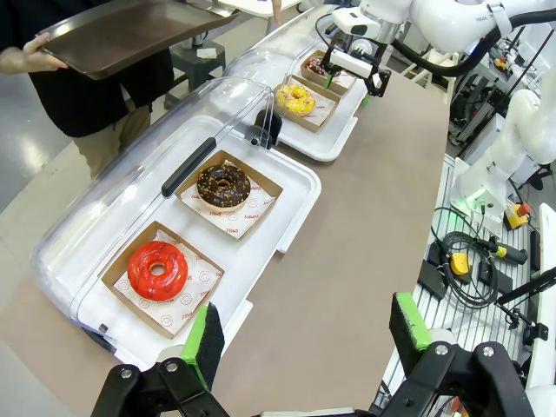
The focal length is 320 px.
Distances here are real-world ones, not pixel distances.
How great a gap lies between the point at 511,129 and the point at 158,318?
0.96 m

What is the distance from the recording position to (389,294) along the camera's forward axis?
0.53m

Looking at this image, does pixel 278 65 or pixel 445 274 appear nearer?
pixel 278 65

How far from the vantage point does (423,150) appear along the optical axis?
0.74 meters

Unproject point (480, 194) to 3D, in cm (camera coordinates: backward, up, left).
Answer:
(-81.3, 5.6, -61.6)

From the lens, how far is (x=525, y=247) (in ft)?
2.75

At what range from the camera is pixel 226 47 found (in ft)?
7.62

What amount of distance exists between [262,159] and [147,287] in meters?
0.32

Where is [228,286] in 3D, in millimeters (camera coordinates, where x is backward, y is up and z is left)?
(-473, -114, 74)

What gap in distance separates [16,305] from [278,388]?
44.8 centimetres

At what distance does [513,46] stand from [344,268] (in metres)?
2.45

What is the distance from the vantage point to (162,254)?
0.45m

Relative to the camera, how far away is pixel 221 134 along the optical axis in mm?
392

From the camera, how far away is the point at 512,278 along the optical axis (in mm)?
769

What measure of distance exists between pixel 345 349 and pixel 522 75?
1500 mm

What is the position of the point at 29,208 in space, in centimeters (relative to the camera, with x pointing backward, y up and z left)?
(-133.3, 2.4, 134.3)

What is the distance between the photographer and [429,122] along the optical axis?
81.4cm

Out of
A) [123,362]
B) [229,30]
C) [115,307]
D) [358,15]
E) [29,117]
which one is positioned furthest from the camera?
[229,30]

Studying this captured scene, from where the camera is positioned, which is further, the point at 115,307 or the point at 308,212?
the point at 308,212

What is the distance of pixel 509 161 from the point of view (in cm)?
70.9

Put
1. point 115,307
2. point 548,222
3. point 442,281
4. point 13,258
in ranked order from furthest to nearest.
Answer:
point 13,258, point 548,222, point 442,281, point 115,307

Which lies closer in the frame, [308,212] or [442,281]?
[308,212]

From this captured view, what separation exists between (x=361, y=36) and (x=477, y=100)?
78.37 inches
